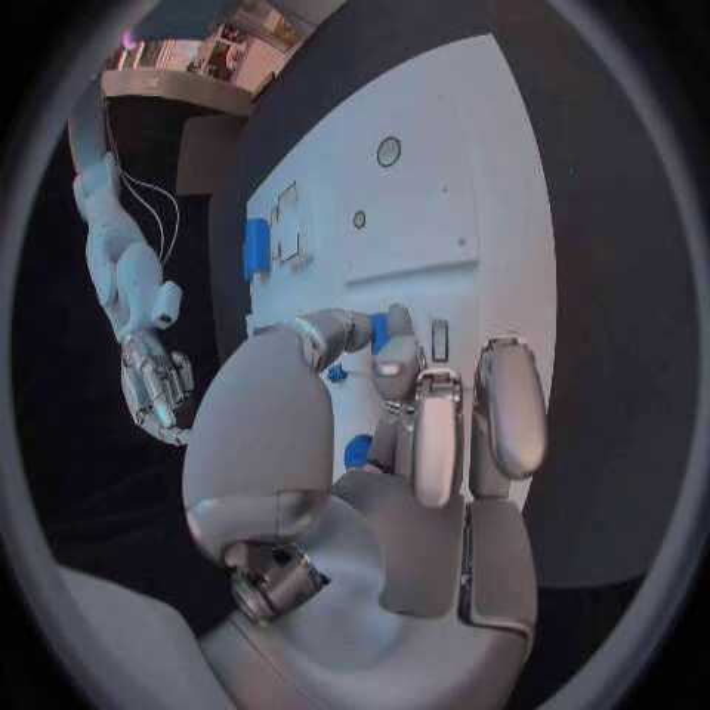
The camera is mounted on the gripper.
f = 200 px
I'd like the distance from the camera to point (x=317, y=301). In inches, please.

8.1

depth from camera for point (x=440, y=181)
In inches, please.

4.3

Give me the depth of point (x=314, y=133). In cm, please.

17.4

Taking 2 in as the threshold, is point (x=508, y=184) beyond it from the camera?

Yes.

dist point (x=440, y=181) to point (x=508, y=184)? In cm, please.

4.6

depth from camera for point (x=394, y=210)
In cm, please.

13.3

